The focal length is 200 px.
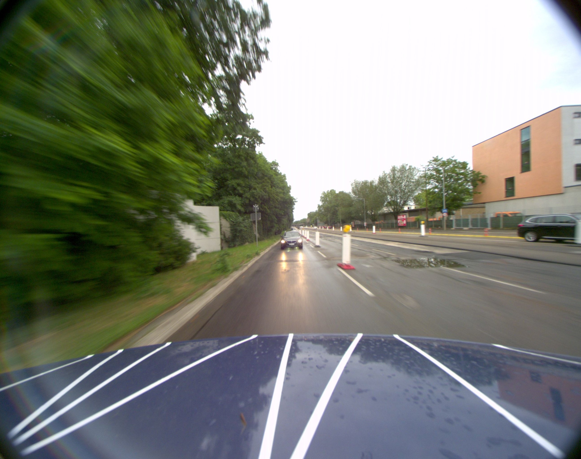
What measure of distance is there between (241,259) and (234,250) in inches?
228

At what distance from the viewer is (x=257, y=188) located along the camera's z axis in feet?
82.2

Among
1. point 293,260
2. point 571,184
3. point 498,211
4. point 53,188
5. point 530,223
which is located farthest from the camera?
point 498,211

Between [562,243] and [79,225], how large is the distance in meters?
19.4

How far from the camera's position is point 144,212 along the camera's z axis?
462 cm

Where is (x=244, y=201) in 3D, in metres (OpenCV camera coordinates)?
(-5.56, -3.55, 24.03)

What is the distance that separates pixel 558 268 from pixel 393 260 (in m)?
4.99

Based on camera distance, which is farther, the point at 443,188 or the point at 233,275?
the point at 443,188

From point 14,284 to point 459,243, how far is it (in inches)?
752

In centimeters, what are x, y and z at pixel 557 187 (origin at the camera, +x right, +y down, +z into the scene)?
(3182, -523, 2438)

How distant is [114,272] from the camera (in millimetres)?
5018

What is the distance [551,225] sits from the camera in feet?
37.4

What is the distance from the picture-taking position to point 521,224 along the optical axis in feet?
43.4

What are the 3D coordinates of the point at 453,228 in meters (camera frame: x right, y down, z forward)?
(27.03, -0.49, 34.06)

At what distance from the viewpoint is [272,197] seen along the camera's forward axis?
27.6 meters

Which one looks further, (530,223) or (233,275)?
(530,223)

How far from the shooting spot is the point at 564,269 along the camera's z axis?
6.76 meters

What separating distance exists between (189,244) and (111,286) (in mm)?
4664

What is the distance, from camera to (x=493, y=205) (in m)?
32.9

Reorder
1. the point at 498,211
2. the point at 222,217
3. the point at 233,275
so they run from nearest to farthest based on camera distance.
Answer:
1. the point at 233,275
2. the point at 222,217
3. the point at 498,211

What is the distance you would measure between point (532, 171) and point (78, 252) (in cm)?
4381

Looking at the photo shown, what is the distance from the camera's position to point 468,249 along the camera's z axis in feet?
37.2

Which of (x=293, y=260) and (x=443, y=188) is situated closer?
(x=293, y=260)
